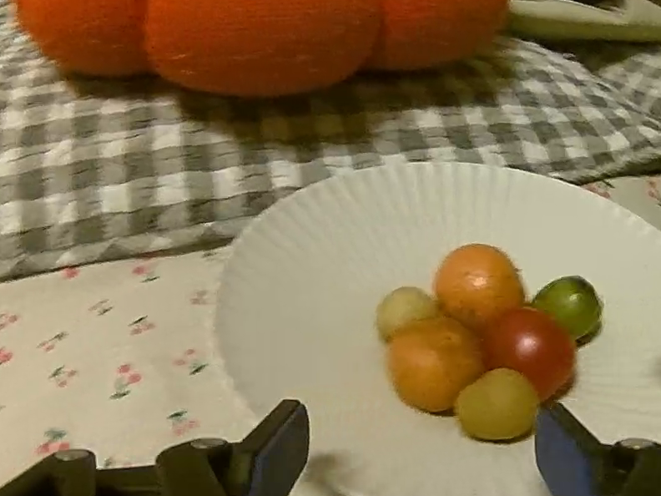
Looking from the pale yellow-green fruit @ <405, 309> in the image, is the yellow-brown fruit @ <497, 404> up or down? Down
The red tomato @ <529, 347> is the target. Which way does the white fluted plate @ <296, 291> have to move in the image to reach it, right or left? Right
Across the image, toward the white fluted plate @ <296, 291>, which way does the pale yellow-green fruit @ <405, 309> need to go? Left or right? Left
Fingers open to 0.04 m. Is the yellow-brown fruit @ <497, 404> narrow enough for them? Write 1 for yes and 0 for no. 1
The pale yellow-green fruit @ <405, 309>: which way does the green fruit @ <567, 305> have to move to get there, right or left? Left
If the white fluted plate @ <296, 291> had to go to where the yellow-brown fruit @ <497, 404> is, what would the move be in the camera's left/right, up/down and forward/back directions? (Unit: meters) 0.078 m right, 0.037 m down and 0.045 m back
